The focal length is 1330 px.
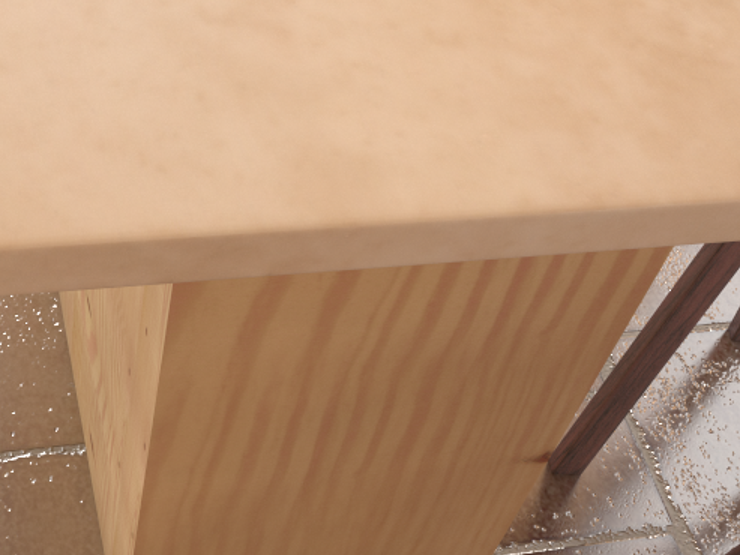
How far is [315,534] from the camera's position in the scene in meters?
1.74

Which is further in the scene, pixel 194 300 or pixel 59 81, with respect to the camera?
pixel 194 300

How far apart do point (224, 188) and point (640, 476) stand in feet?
5.46

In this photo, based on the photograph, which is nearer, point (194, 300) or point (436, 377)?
point (194, 300)

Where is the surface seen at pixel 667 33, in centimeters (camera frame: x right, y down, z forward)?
(19, -16, 89)

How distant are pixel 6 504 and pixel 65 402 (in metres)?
0.21

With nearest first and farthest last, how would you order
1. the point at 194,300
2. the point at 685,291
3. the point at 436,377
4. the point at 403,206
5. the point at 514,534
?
the point at 403,206 → the point at 194,300 → the point at 436,377 → the point at 685,291 → the point at 514,534

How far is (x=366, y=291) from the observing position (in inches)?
53.4

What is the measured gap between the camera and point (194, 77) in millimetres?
772

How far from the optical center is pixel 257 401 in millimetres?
1458

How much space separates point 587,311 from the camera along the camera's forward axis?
4.90 feet

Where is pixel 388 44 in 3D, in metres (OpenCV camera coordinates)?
(0.01, -0.14, 0.83)

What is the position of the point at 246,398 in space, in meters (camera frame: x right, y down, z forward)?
(-0.13, 0.13, 1.45)

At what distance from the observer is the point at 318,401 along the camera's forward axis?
1490 mm

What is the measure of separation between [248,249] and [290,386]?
753 millimetres

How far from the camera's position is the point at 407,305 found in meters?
1.39

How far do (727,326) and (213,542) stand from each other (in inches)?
48.1

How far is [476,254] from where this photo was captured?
0.77 m

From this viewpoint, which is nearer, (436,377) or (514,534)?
(436,377)

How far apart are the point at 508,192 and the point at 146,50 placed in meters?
0.22

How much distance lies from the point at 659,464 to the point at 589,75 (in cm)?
154

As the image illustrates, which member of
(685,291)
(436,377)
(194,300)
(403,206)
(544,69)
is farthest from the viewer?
(685,291)

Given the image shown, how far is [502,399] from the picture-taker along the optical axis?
1.59 m
